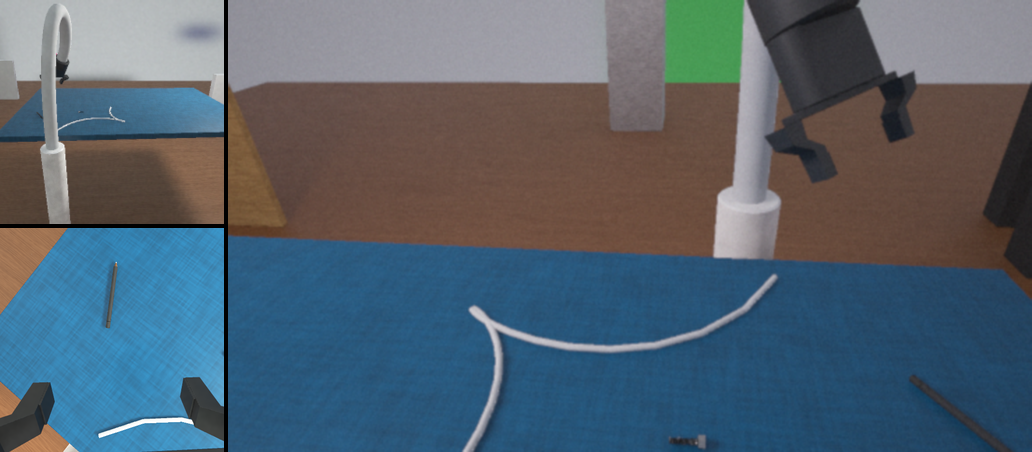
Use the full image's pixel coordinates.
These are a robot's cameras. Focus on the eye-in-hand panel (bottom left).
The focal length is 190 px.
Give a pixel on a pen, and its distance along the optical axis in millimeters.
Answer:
(111, 296), 321 millimeters

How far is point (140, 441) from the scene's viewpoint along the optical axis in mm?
307

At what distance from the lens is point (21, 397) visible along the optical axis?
1.121 feet

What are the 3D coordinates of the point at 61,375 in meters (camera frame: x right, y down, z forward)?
(-0.086, 0.061, 0.334)

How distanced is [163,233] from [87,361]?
0.833ft

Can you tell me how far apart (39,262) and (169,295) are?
44.53 inches

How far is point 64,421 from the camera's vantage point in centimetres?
32.8

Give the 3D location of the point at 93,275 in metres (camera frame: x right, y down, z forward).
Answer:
(-0.031, -0.112, 0.336)

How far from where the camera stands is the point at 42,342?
342mm

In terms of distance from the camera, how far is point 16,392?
344 mm

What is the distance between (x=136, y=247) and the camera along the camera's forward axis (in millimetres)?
327

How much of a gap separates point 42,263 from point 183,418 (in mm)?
356

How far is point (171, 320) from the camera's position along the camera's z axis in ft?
1.020

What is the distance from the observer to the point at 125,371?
31.7 cm

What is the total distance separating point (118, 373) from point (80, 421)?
101 mm
